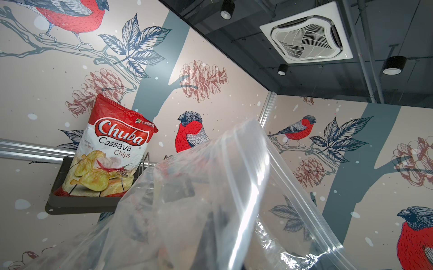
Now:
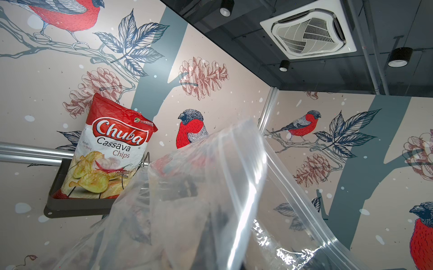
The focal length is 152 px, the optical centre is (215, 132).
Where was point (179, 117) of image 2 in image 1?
[179, 119]
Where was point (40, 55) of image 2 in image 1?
[45, 55]
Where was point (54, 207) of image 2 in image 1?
[56, 204]
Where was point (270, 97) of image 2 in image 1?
[268, 101]
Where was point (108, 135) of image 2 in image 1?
[110, 135]
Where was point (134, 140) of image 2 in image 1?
[135, 141]
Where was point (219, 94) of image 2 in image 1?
[218, 97]
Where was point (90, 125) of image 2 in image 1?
[93, 125]
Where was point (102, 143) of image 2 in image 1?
[104, 143]
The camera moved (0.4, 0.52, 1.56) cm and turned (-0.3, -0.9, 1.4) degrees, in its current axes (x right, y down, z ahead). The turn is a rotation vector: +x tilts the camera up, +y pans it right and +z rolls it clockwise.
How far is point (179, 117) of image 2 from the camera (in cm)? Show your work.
In image 1: (179, 119)
Lens distortion: small
Without the rotation = (179, 119) rotated by (0.3, 0.9, -1.4) degrees = (181, 119)
Parallax in x = 181 − 179 = 2 px, too small to triangulate
Depth ≈ 65.4 cm
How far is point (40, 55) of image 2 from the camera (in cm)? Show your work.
In image 1: (45, 55)
Lens distortion: small, but non-square pixels can throw off triangulation
Depth ≈ 39.6 cm
